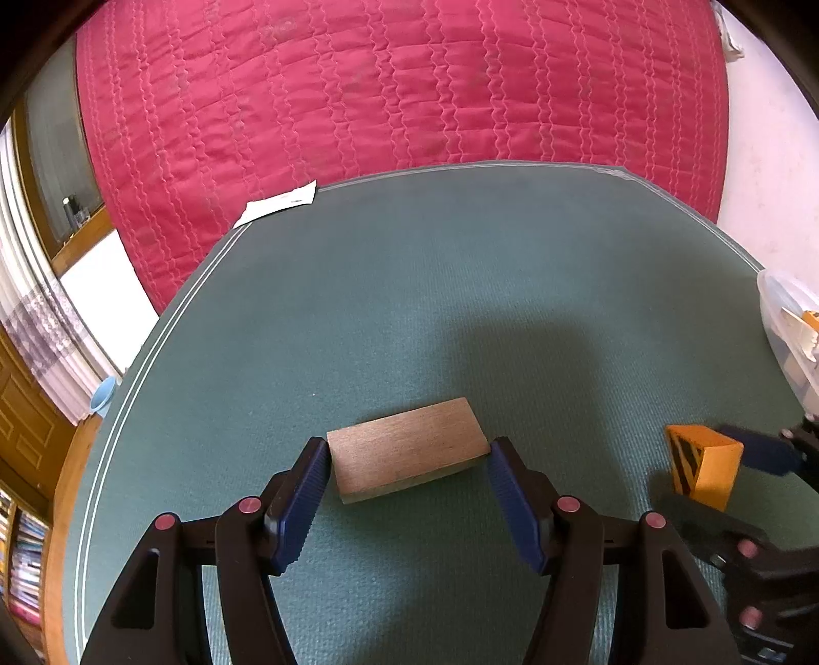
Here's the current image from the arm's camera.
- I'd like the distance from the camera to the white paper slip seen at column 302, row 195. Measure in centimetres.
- Roughly 46.7 cm.
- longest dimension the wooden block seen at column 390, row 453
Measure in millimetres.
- Roughly 58 mm.
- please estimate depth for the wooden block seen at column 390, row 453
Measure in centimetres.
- Roughly 11.4 cm.
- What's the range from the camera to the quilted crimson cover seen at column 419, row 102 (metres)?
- Roughly 0.436 m.
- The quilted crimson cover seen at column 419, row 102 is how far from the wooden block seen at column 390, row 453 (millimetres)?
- Roughly 599 mm.
